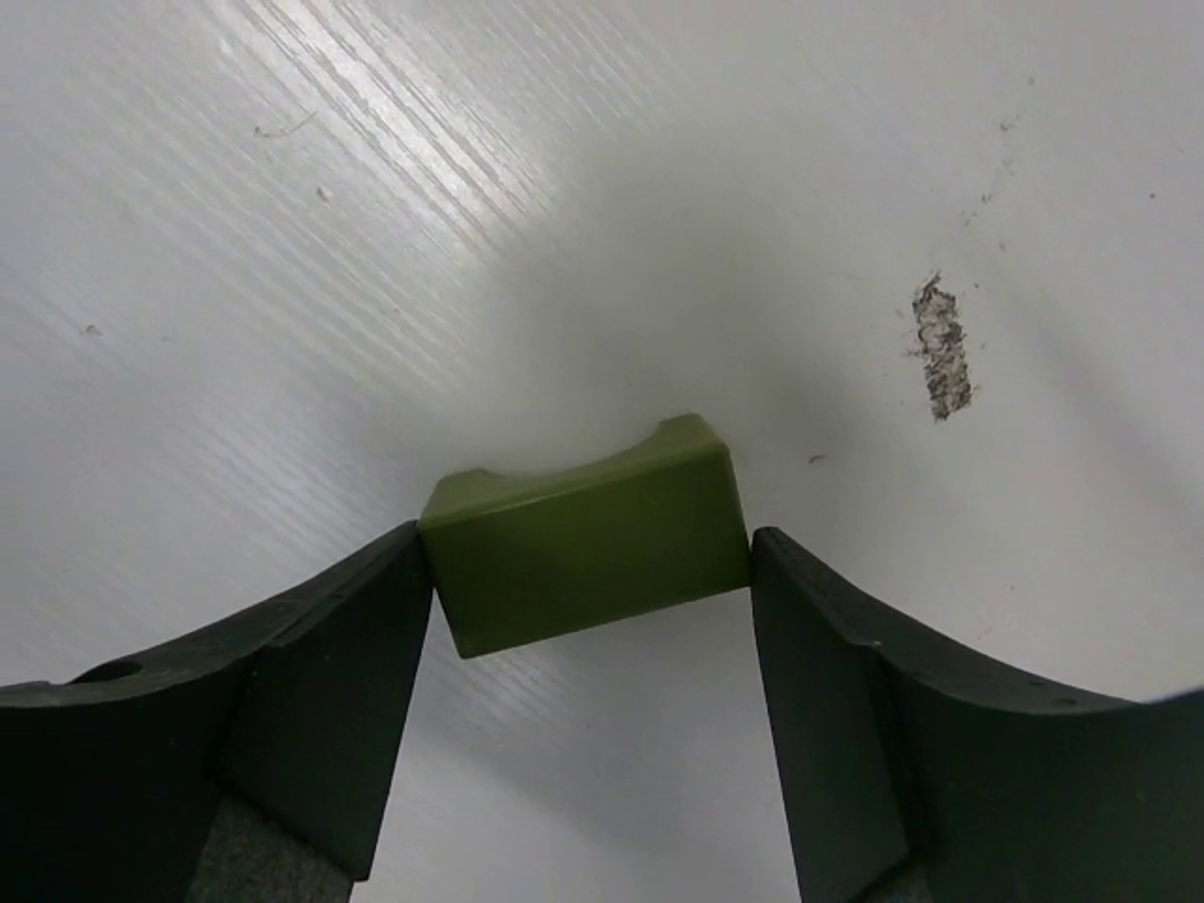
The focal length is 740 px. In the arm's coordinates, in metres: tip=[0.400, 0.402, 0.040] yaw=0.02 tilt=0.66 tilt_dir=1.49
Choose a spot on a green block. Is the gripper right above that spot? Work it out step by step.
Green block: at (629, 535)
Spot straight below the gripper: (589, 540)
Offset right in the picture ≈ 0.007 m
Offset up in the picture ≈ 0.004 m
Picture right, in the arm's axes = (cos(yaw), sin(yaw)) = (cos(0.02), sin(0.02)) = (1.000, 0.020)
Picture up, in the arm's axes = (-sin(yaw), cos(yaw)) = (-0.020, 1.000)
Move = offset right * picture right + offset up * picture up = 0.007 * (1.000, 0.020) + 0.004 * (-0.020, 1.000) = (0.007, 0.004) m
New position = tip + move = (0.400, 0.402) + (0.007, 0.004) = (0.407, 0.406) m
Length of the move = sqrt(0.007^2 + 0.004^2) = 0.008 m
Lined up (within 0.02 m)? 0.008 < 0.02, so yes
